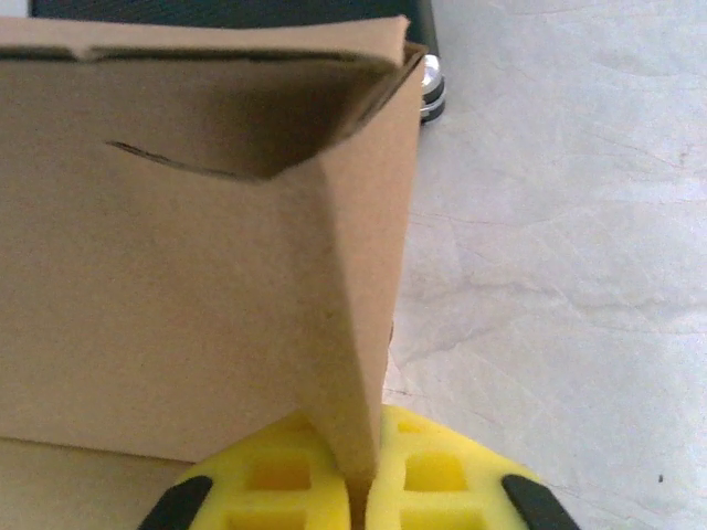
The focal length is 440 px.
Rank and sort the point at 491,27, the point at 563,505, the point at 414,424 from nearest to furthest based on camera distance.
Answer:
the point at 414,424, the point at 563,505, the point at 491,27

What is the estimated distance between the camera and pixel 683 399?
9.33 inches

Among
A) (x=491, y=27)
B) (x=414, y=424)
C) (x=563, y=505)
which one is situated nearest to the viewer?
(x=414, y=424)

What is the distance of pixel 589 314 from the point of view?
0.837ft

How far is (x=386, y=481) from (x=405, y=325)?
22.4 centimetres

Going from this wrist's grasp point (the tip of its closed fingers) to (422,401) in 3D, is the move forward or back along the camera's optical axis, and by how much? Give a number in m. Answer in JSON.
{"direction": "forward", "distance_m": 0.183}

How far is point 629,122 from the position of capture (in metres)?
0.26

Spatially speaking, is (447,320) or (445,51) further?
(445,51)

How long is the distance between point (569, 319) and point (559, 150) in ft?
0.35

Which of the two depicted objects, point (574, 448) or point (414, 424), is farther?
point (574, 448)

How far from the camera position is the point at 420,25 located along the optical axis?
239mm

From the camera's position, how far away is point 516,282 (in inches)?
10.58

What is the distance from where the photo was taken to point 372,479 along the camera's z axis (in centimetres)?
6.4

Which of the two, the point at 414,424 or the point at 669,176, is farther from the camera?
the point at 669,176

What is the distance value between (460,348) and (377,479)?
0.22 m

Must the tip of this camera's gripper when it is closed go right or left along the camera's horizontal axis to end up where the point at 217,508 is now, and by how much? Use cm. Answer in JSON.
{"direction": "left", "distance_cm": 1.9}

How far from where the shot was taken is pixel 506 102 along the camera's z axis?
0.931 ft

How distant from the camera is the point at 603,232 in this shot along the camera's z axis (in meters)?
0.26

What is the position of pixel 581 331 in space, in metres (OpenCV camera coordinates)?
(0.138, 0.039, 0.255)

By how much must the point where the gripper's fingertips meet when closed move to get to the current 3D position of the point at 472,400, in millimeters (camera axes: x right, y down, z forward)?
(75, 48, 175)

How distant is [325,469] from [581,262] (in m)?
0.24

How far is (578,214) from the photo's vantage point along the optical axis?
0.26 meters

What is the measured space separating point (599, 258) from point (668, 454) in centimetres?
11.3

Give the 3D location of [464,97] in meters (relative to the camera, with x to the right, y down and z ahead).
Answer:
(0.078, -0.114, 0.292)

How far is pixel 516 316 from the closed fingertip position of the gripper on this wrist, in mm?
201

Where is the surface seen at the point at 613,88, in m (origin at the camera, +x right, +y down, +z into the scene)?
(0.164, -0.110, 0.266)

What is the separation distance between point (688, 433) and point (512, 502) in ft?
0.81
